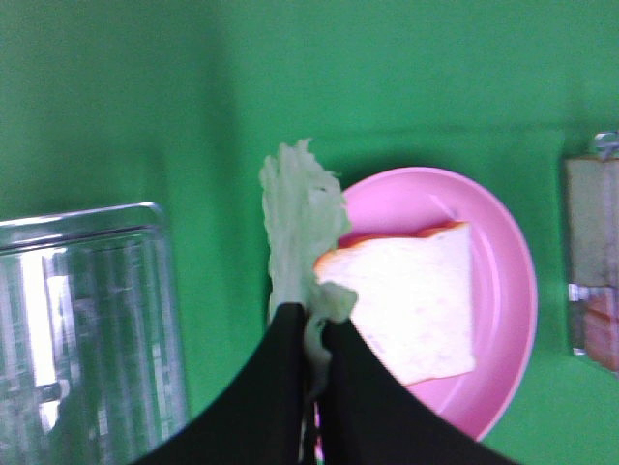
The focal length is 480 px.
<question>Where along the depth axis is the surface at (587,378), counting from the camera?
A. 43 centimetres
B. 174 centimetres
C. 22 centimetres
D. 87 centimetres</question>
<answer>A.</answer>
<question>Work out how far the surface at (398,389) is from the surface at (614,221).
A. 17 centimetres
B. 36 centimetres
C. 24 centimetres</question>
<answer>B.</answer>
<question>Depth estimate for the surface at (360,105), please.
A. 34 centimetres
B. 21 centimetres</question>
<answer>A.</answer>
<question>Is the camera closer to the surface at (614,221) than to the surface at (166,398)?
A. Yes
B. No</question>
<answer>B.</answer>
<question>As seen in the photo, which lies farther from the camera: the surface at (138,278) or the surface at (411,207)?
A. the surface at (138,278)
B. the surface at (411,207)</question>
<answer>B.</answer>
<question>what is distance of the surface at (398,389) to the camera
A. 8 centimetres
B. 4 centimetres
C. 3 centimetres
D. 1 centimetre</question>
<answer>A.</answer>
